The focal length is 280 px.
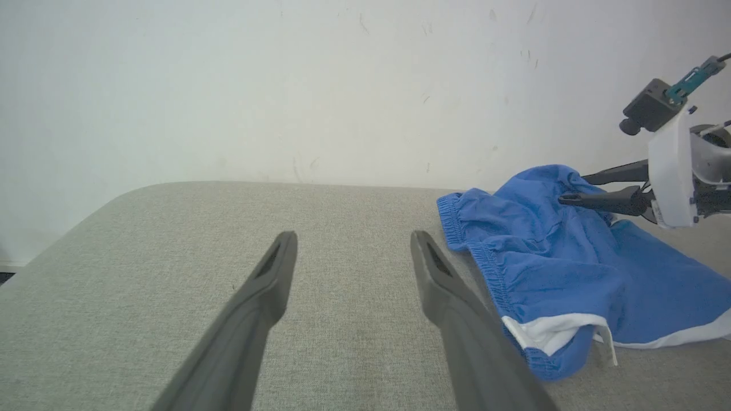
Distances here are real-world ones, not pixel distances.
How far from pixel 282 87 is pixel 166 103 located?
20.8cm

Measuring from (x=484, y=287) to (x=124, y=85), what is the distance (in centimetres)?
62.0

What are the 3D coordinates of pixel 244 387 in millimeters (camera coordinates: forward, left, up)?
(61, 27, -42)

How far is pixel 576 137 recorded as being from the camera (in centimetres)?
55.9

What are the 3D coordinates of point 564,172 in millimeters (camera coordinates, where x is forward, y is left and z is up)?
(320, -231, 29)

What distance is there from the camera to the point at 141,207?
1.224ft

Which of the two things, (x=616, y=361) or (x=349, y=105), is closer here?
(x=616, y=361)

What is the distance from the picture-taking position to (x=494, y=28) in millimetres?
448

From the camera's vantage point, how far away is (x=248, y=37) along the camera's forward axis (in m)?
0.439

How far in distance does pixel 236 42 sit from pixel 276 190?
248mm

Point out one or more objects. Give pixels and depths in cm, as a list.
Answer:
- cloth (571, 268): 21.4 cm

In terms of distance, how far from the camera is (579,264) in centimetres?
21.4

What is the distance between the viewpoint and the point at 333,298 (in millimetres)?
235

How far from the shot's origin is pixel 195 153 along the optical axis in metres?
0.541

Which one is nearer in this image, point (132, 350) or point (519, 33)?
point (132, 350)

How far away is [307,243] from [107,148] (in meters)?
0.505

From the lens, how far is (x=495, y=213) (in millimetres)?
297

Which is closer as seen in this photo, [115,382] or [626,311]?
[115,382]
